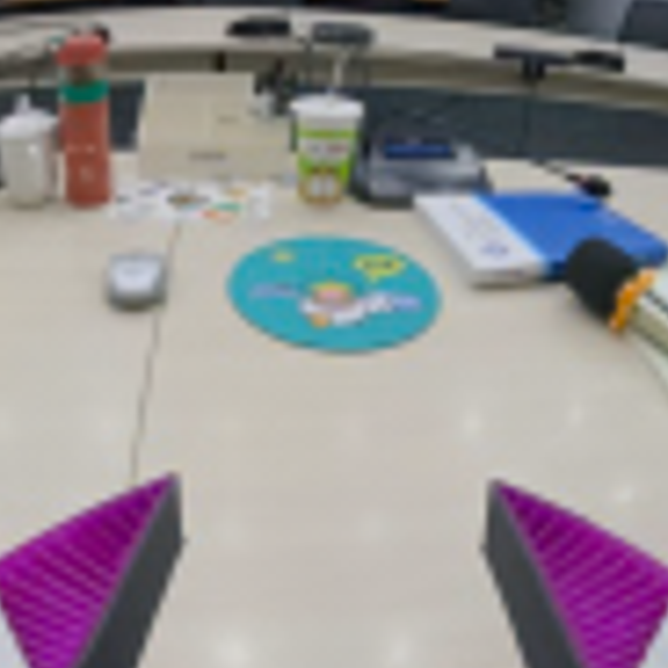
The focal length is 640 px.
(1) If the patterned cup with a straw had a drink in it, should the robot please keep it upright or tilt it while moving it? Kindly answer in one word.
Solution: Upright
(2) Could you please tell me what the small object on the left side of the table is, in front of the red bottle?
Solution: It is a computer mouse.
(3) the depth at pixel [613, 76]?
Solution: 1.943 m
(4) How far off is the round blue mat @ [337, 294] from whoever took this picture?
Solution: 0.654 m
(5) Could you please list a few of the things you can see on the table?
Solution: Mouse, cup, bottle, round mat, microphone
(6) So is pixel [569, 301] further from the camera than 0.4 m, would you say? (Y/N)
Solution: Y
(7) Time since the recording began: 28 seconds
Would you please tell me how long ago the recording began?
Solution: 28 seconds ago
